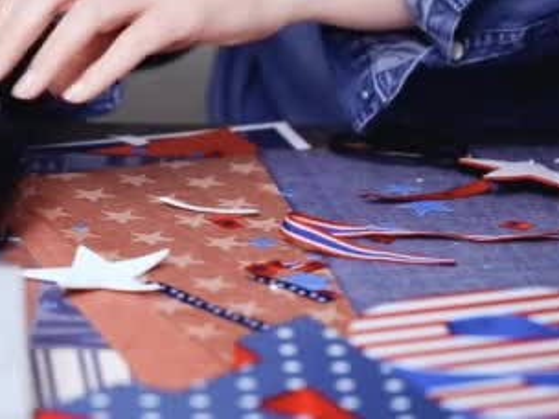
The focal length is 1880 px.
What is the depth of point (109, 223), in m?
0.94
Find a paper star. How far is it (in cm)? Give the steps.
Location: (102, 272)
Opposite edges: (22, 274), (170, 252)
Apparent size = √((170 − 22)² + (274 − 252)²) = 150 px
Actual size ≈ 6.8 cm
Distance = focal length × actual size ÷ apparent size = 1880 × 6.8 ÷ 150 = 85.2 cm
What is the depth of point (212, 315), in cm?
82.2
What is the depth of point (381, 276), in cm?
86.8
